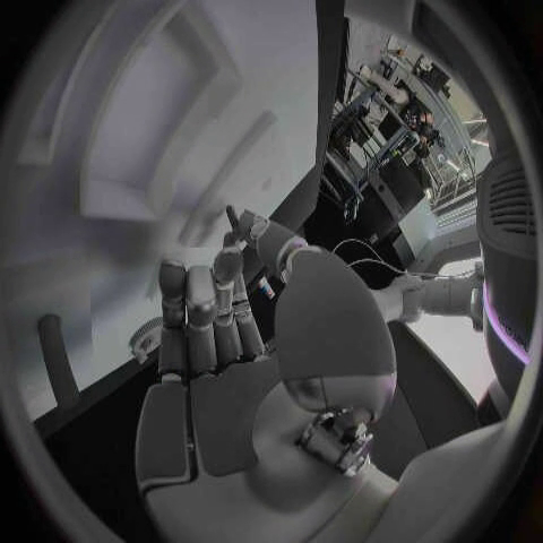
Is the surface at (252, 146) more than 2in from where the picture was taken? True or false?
True
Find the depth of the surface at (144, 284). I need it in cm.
About 11.1cm.
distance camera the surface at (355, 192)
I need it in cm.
It's 83.8cm away.
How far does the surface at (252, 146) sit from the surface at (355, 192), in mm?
Around 1002mm, point to point.
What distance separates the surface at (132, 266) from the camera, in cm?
The depth is 8.6cm.
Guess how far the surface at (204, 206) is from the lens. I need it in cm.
It's roughly 10.3cm from the lens.
